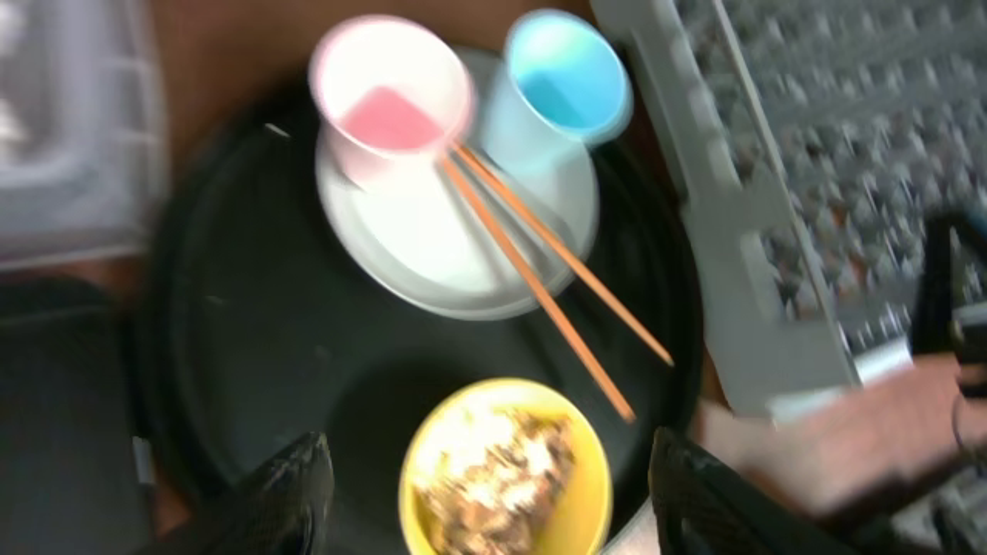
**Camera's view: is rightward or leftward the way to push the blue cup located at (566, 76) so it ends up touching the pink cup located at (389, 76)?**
Leftward.

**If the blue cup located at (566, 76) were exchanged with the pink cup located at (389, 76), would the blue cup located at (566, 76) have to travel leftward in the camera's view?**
Yes.

